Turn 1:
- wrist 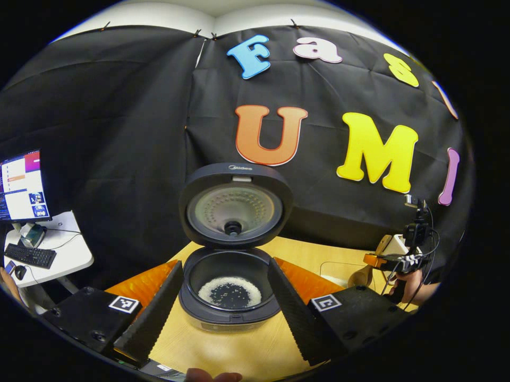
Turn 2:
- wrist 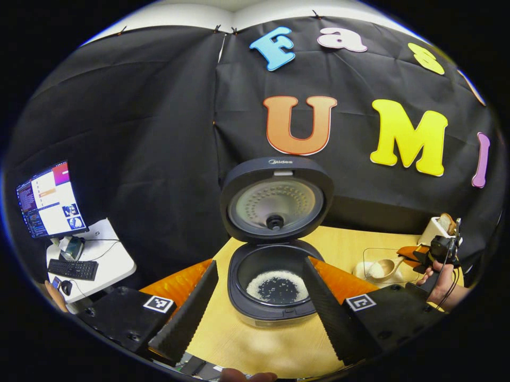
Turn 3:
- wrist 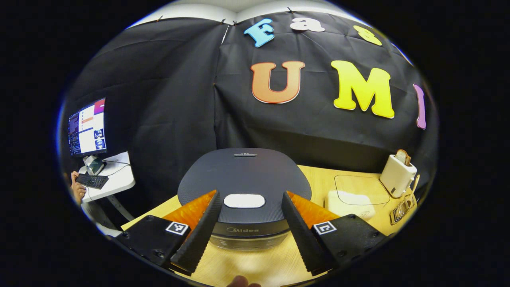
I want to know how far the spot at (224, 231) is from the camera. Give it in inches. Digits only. 4.5
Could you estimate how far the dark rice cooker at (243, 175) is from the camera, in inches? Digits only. 7.6
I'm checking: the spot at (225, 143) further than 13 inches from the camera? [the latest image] yes
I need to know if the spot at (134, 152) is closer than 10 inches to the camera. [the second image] no
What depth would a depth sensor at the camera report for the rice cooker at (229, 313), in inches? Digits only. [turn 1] 8.0
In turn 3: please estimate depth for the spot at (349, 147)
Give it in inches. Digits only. 18.0
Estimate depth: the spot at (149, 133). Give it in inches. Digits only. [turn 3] 22.6
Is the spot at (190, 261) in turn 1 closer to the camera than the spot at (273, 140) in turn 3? yes
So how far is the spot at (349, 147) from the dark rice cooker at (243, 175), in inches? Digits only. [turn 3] 20.7
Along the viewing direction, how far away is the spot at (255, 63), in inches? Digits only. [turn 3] 24.3
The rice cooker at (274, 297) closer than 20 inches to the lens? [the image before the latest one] yes
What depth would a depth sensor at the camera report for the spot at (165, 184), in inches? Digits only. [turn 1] 30.3
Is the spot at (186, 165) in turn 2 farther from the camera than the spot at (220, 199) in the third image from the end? yes
